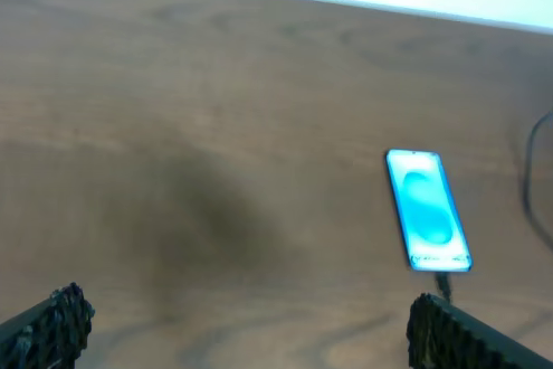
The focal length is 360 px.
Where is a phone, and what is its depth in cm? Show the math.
Location: (430, 225)
Edges: (408, 151), (443, 270)
Size in the image = sqrt((443 - 408)**2 + (270 - 151)**2) = 124 px
True size ~ 15.7 cm
Distance = focal length * true size / size in the image = 360 * 15.7 / 124 = 45.6 cm
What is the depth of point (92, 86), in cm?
44.7
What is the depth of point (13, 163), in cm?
38.1
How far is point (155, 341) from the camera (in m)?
0.323
